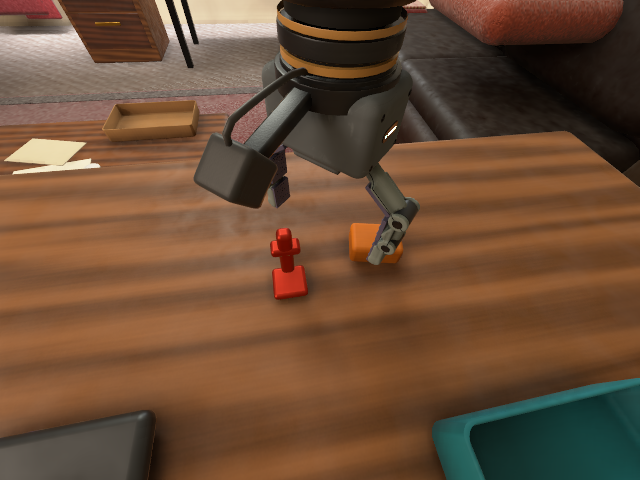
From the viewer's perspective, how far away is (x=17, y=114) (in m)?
1.73

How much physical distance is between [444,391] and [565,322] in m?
0.15

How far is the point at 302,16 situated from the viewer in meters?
0.11

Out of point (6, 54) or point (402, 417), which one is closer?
point (402, 417)

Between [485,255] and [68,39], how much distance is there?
3.96 m

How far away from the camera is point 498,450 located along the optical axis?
0.628 feet

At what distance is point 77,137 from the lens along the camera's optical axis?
3.124 ft

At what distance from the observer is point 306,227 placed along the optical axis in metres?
0.31

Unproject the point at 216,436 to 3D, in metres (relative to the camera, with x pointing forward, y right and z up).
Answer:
(0.192, -0.077, -0.146)

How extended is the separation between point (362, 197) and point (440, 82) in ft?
3.82

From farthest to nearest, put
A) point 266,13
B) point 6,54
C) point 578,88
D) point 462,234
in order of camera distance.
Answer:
point 266,13, point 6,54, point 578,88, point 462,234

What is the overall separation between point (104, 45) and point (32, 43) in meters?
0.99

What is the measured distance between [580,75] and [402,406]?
1425mm

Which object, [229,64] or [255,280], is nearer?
[255,280]

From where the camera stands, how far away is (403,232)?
7.94 inches

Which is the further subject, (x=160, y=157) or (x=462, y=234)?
(x=160, y=157)

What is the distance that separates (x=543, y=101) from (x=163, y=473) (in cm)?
159.4

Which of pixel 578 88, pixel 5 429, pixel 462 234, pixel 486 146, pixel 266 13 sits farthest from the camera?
pixel 266 13

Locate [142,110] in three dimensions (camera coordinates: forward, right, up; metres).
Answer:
(1.034, -0.708, 0.517)

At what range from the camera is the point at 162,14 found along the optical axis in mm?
2781

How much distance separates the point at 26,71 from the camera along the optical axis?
6.935 feet

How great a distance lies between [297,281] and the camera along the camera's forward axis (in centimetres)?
25.9

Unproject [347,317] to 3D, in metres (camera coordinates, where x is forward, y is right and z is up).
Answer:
(0.248, 0.026, -0.074)
